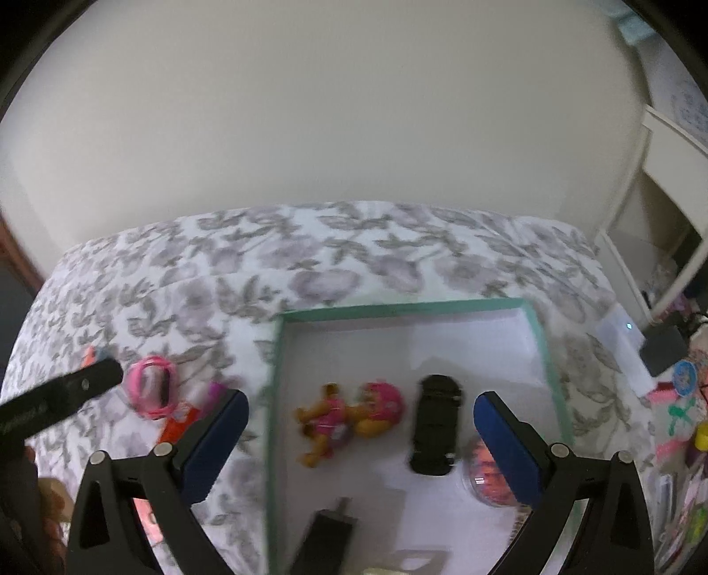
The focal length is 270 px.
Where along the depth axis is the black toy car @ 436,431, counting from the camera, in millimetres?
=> 167 millimetres, roughly.
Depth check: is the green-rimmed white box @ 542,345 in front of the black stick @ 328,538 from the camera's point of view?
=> no
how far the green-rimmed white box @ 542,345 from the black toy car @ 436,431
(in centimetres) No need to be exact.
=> Just about 13 centimetres.
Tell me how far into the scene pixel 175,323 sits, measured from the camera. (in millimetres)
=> Pixel 175,323 sits about 263 millimetres away.
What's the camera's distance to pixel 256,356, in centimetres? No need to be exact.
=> 24 centimetres from the camera.
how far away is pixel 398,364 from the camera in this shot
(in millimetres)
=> 226 millimetres.
